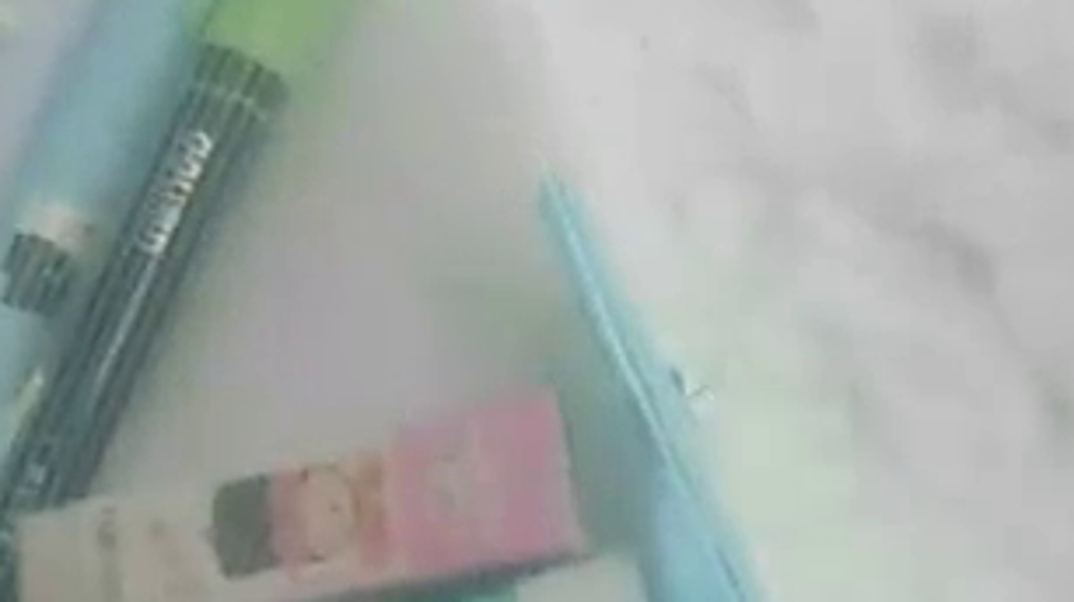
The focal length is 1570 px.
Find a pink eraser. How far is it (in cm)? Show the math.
Location: (467, 498)
Opposite edges: (23, 580), (568, 471)
Apparent size = sqrt((568 - 23)^2 + (580 - 471)^2) = 556 px
True size: about 6.1 cm
Depth = focal length * true size / apparent size = 1570 * 6.1 / 556 = 17.2 cm
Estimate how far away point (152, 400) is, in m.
0.187
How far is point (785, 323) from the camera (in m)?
0.167
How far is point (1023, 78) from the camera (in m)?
0.168
